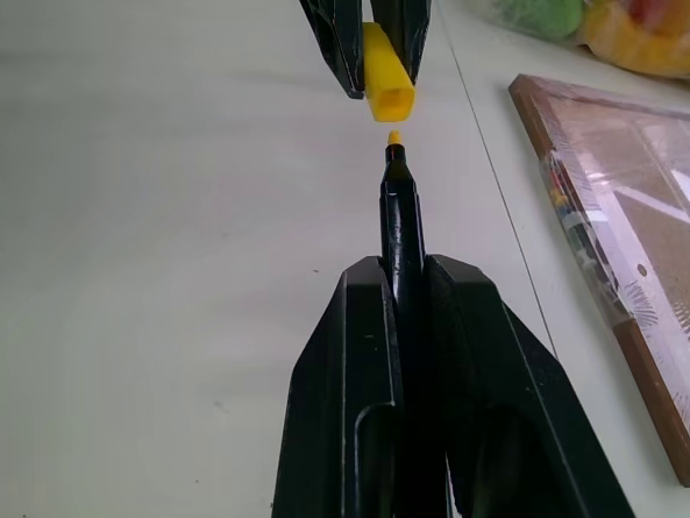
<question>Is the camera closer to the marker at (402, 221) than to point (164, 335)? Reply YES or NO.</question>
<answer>YES</answer>
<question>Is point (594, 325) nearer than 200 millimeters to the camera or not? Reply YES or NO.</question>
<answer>NO</answer>
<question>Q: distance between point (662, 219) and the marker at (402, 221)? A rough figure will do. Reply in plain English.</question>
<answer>Just about 361 millimeters.</answer>
